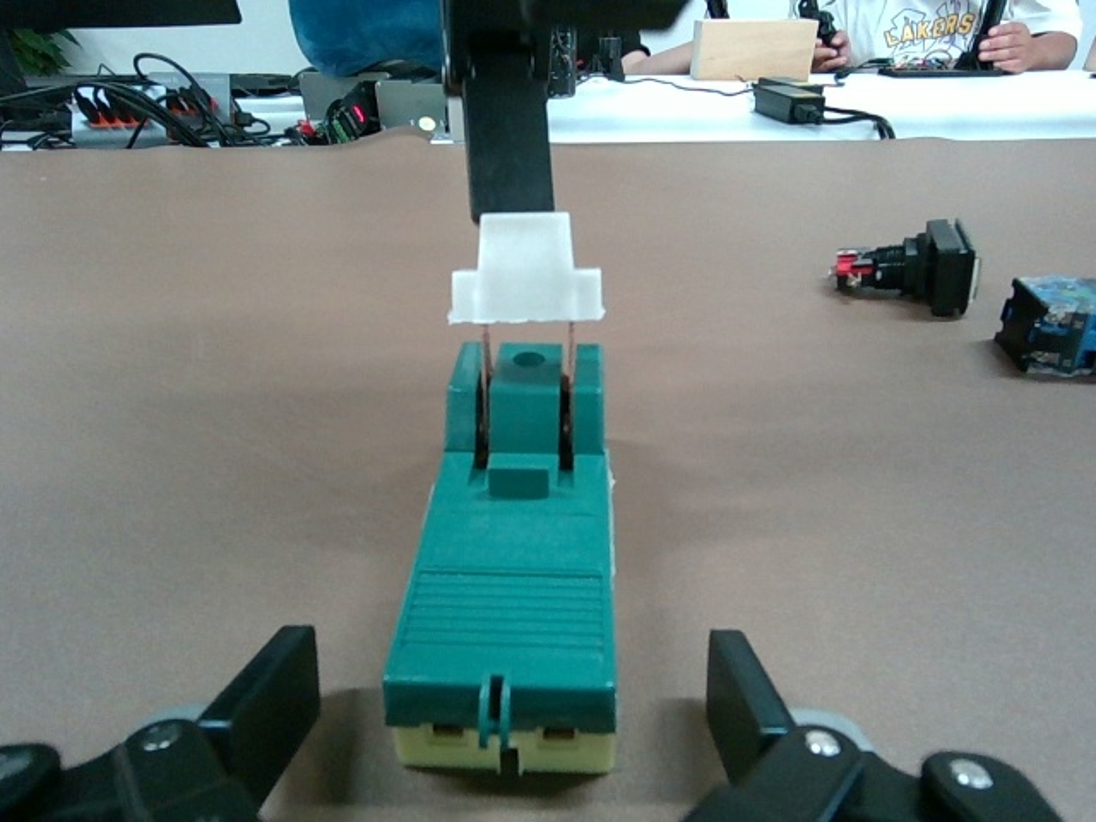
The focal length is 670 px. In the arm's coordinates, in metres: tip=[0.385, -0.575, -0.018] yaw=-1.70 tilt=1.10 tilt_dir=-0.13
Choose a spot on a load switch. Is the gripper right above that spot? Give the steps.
Load switch: at (512, 591)
Where the gripper would land: (511, 669)
Gap right in the picture ≈ 0.002 m
Gap up in the picture ≈ -0.009 m (measured parallel to the ground, though from here the point appears above the landing spot)
Picture right, in the arm's axes = (cos(yaw), sin(yaw)) = (cos(-1.70), sin(-1.70)) = (-0.129, -0.992)
Picture up, in the arm's axes = (-sin(yaw), cos(yaw)) = (0.992, -0.129)
Move = gap right · picture right + gap up · picture up = 0.002 · (-0.129, -0.992) + (-0.009) · (0.992, -0.129) = (-0.009, -0.001) m
Target = tip + move = (0.385, -0.575) + (-0.009, -0.001) = (0.376, -0.576) m
Distance to move = √((-0.009)² + (-0.001)²) = 0.009 m
Lined up (within 0.02 m)? 0.009 < 0.02, so yes
